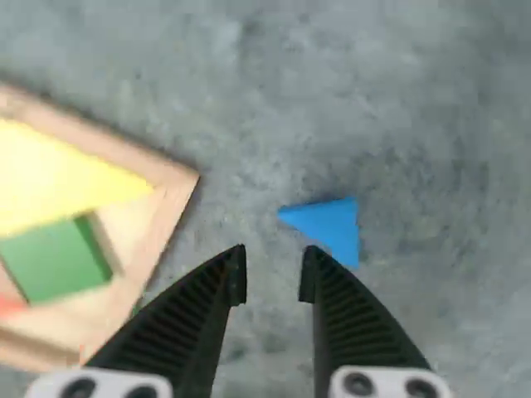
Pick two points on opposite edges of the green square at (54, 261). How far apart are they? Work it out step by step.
Real size ≈ 3.2 cm
Edges: (43, 226), (66, 294)
Size in the image = √((66 − 43)² + (294 − 226)²) = 72 px
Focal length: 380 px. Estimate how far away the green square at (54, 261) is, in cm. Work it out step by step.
Depth = focal length × real size / size in the image = 380 × 3.2 / 72 = 16.9 cm
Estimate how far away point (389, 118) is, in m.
0.167
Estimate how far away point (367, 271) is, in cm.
19.1
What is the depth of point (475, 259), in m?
0.194
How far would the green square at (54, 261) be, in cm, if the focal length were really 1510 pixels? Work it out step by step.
Depth = focal length × real size / size in the image = 1510 × 3.2 / 72 = 67.1 cm
